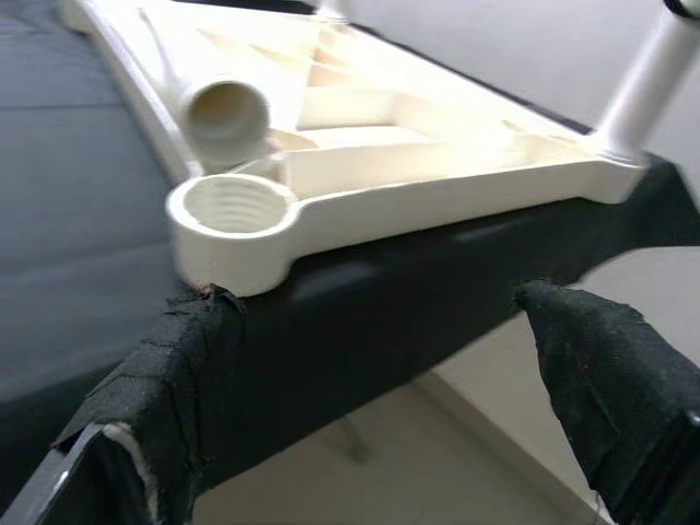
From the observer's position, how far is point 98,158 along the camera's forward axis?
30.2 cm

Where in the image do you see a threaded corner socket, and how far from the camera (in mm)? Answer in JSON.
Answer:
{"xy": [232, 209], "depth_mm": 228}

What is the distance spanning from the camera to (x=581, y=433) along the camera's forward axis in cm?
7.8

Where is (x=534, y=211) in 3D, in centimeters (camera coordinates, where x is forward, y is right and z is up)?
(35.8, 14.9, 4.3)

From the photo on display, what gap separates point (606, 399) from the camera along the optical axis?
0.072 m

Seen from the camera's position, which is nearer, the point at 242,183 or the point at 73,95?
the point at 242,183

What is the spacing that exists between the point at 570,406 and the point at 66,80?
0.475 meters

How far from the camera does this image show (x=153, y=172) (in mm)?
298

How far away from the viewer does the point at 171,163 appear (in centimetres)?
28.5

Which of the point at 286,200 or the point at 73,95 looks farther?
the point at 73,95

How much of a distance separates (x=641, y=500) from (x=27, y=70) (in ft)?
1.707

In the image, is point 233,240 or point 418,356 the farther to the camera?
point 418,356

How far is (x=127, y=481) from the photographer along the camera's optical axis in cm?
6.2

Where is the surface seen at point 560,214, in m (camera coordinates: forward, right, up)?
(0.374, 0.178, 0.042)

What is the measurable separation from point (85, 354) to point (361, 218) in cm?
14.8

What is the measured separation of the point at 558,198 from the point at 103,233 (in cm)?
34.5

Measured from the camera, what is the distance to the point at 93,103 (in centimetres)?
37.1

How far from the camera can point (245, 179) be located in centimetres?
22.3
